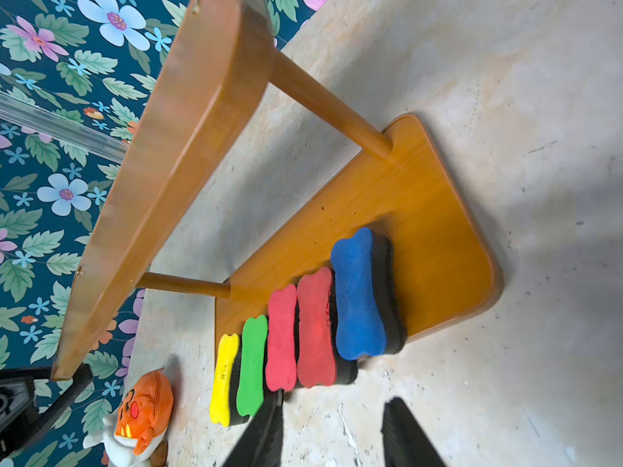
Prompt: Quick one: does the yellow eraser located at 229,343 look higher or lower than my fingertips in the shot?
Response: higher

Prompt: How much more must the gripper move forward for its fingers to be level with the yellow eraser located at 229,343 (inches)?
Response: 5.6 inches

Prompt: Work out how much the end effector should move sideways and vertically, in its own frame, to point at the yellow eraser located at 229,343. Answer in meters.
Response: 0.088 meters to the left; 0.108 meters down

